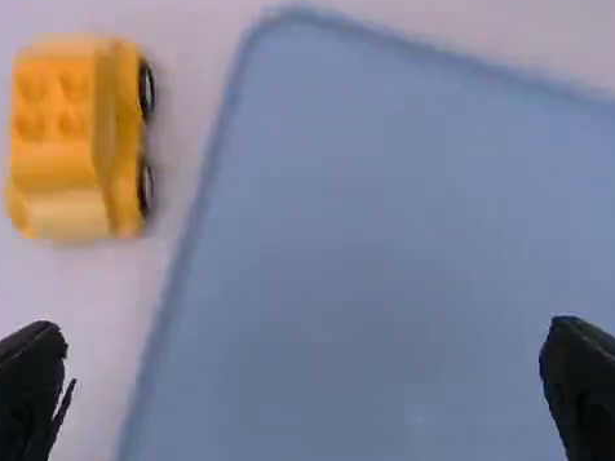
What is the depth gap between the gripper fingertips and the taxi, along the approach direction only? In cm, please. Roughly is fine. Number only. 12
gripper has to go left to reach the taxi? Yep.
